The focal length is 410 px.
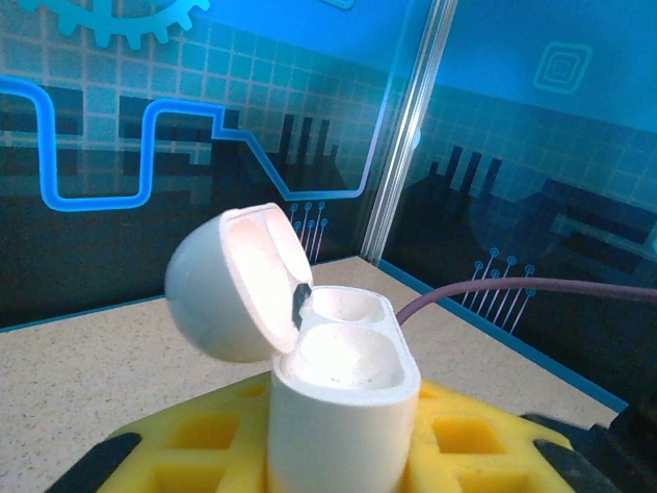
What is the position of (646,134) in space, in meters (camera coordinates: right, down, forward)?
(0.485, -0.171, 0.609)

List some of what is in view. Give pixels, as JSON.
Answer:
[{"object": "white charging case", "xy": [340, 383]}]

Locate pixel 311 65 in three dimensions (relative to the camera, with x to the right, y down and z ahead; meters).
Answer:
(-0.029, -0.303, 0.672)

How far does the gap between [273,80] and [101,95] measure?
10.04 inches

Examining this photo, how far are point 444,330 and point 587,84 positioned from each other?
475 mm

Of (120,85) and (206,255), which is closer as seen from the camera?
(206,255)

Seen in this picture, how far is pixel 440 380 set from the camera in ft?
1.959

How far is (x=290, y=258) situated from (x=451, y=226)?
815mm

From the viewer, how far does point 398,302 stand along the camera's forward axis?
0.795m

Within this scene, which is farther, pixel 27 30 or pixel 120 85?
pixel 120 85

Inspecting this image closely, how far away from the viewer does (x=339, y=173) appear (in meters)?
0.829

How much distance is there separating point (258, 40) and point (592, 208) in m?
0.601

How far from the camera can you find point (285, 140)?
70.3 centimetres

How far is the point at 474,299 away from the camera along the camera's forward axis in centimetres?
83.9

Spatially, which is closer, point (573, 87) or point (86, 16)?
point (86, 16)

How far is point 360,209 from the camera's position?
3.032ft

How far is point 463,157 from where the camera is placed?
0.819 meters

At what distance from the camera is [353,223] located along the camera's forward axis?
3.060ft
